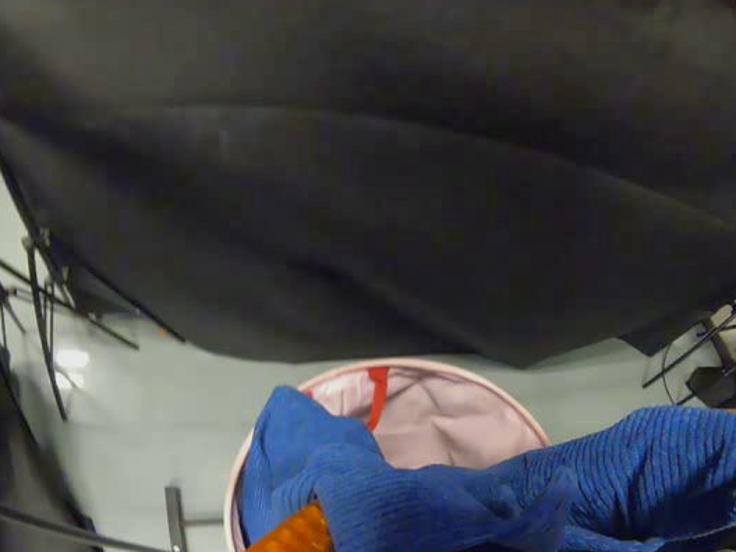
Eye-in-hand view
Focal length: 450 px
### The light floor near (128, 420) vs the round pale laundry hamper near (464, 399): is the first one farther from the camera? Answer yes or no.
yes

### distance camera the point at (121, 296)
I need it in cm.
73.2 cm

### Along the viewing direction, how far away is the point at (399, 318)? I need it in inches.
29.5 in

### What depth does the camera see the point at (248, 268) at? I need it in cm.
64.7 cm

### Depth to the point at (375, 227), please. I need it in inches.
22.2 in

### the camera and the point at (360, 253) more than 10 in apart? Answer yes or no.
yes

